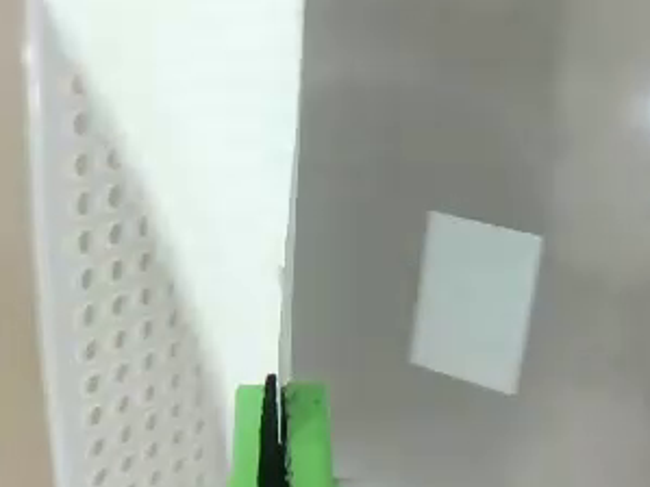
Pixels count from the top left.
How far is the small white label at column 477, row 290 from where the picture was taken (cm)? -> The depth is 22.8cm.
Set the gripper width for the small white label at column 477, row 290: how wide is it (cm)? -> Around 3.5cm across.
